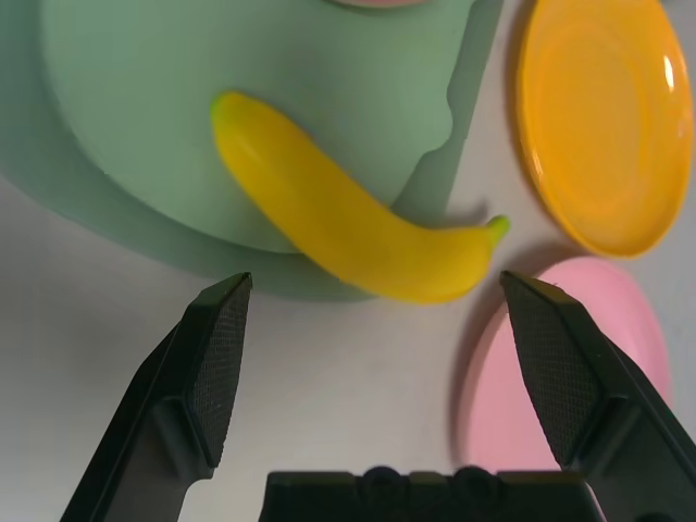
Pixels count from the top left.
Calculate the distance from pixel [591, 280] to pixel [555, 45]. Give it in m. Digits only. 0.148
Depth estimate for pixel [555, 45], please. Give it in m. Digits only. 0.262
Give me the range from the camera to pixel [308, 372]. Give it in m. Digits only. 0.207
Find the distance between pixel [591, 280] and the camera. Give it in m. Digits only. 0.269
